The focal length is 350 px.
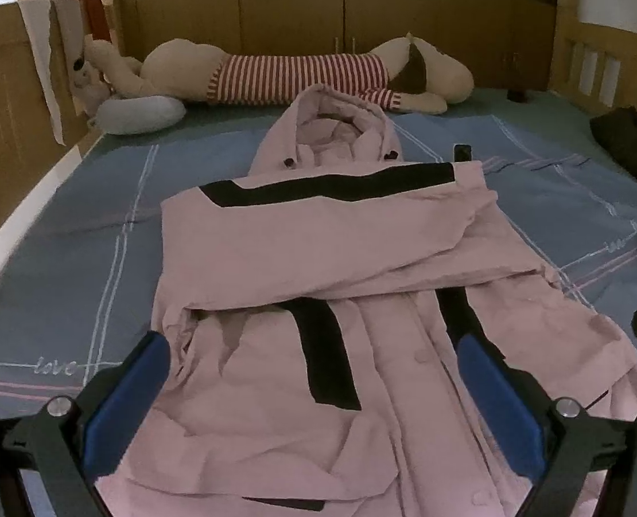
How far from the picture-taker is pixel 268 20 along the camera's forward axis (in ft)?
3.375

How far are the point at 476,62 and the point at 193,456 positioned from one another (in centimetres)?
158.1

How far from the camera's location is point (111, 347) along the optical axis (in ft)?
1.133

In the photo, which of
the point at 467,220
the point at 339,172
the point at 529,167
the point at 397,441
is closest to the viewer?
the point at 397,441

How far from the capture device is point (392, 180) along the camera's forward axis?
44.0cm

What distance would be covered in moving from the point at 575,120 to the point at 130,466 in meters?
1.566

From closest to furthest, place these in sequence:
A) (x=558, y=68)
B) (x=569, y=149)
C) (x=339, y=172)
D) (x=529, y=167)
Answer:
(x=339, y=172), (x=529, y=167), (x=569, y=149), (x=558, y=68)

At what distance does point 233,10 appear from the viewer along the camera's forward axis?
0.980 meters

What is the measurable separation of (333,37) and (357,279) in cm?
110.3

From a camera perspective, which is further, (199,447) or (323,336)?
(323,336)

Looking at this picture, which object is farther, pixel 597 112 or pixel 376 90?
pixel 597 112

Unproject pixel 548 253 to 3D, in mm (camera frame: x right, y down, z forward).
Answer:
(353, -2, 460)

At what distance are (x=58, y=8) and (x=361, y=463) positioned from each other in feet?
3.484

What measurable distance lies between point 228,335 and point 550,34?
1.807 meters

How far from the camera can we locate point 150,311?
0.387 metres

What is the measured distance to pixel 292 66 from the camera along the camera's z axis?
90.8 cm

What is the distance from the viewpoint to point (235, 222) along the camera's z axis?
0.389 m

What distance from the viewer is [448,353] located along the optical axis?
312 mm

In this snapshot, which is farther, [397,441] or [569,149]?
[569,149]

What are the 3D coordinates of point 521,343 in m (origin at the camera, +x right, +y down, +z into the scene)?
(0.202, 0.087, 0.304)

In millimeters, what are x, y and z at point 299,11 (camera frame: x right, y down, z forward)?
(-65, -863, 1022)

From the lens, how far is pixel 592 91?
3.478ft

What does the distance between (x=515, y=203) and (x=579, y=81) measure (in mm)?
1221
